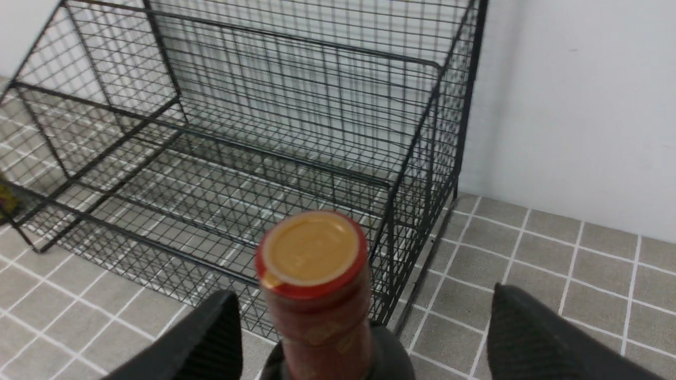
the surface at 383,365 depth value: 179 mm
far object the surface at 80,69 vs the surface at 290,63: The surface at 80,69
viewer distance to the surface at 184,31: 514 mm
closer one (the surface at 649,44, the surface at 26,252): The surface at 649,44
depth at the surface at 465,335: 386 mm
the surface at 80,69–the surface at 290,63 distance: 355 mm
